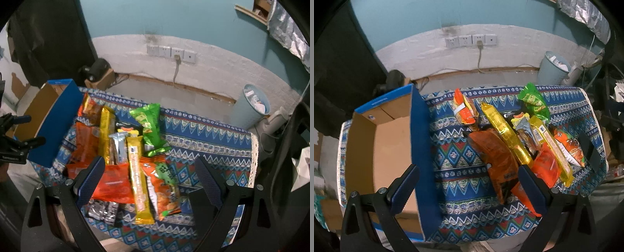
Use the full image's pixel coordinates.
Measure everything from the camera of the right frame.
The range from the camera to the pale blue waste bin located at (553, 69) is 57.4 cm.
The range from the camera to the green bag located at (535, 100) is 25.7 cm.
The range from the camera to the spot at (534, 195) is 6.8 cm.
The range from the camera to the patterned blue cloth located at (457, 159) is 25.9 cm.
